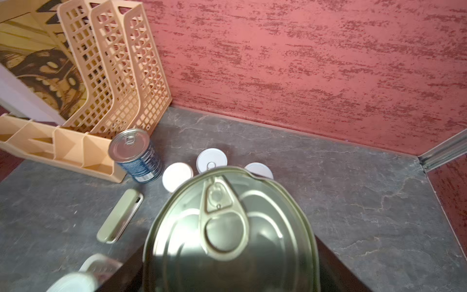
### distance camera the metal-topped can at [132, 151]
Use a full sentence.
The metal-topped can at [132, 151] sits 355 millimetres from the camera.

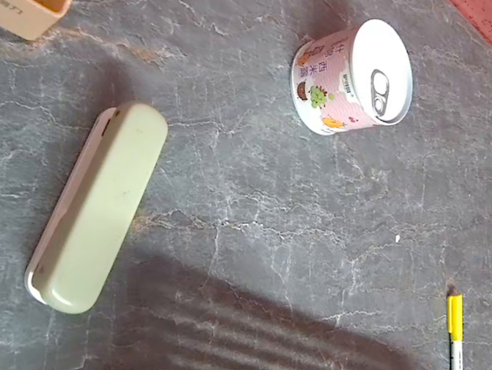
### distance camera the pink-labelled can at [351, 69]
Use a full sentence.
The pink-labelled can at [351, 69] sits 341 millimetres from the camera.

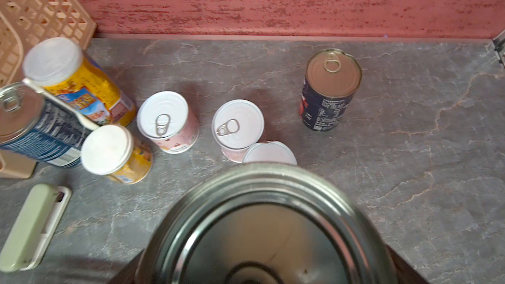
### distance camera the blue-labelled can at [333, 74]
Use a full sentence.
The blue-labelled can at [333, 74] sits 311 millimetres from the camera.

